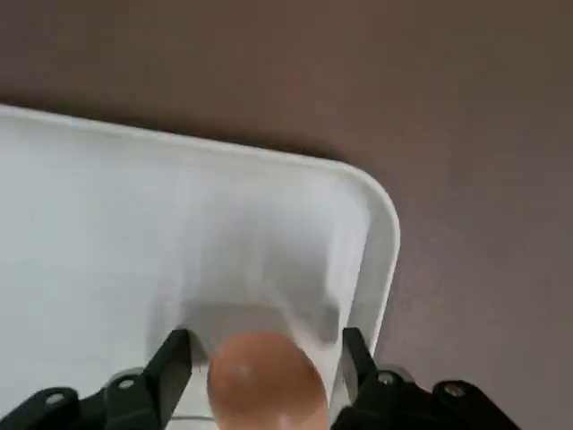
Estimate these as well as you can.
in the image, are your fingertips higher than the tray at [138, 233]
No.
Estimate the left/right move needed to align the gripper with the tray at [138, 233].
5.3 cm left or so.
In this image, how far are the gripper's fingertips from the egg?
Roughly 2.9 cm.
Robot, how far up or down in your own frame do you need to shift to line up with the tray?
4.9 cm up in the wrist view.
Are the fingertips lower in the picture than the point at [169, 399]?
No.
